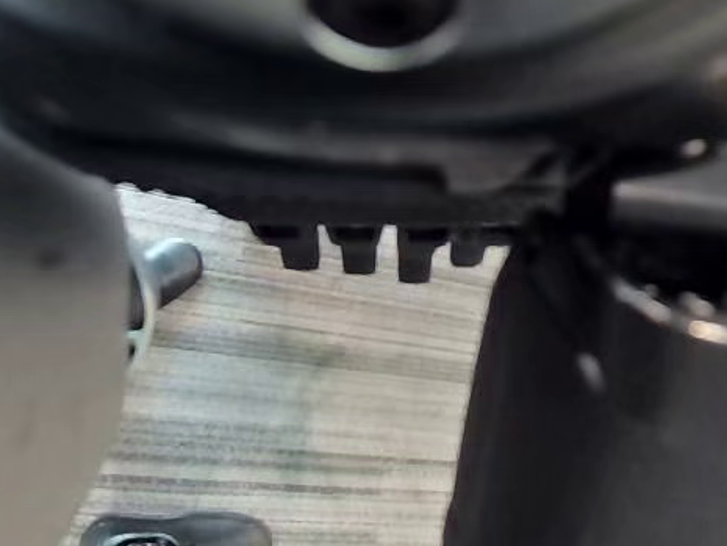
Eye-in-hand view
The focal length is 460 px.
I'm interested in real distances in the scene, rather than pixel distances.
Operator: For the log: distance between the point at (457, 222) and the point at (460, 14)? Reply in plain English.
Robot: The straight-line distance between the point at (457, 222) and the point at (460, 14) is 3.2 centimeters.
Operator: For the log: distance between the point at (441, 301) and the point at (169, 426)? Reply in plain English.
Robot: The straight-line distance between the point at (441, 301) and the point at (169, 426) is 36.9 centimeters.
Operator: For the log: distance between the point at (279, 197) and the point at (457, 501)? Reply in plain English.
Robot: The straight-line distance between the point at (279, 197) and the point at (457, 501) is 5.0 centimeters.
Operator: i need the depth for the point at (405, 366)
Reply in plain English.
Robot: The point at (405, 366) has a depth from the camera of 62.1 centimeters.
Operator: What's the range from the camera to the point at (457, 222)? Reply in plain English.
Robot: Along the camera's viewing axis, the point at (457, 222) is 7.0 centimeters out.
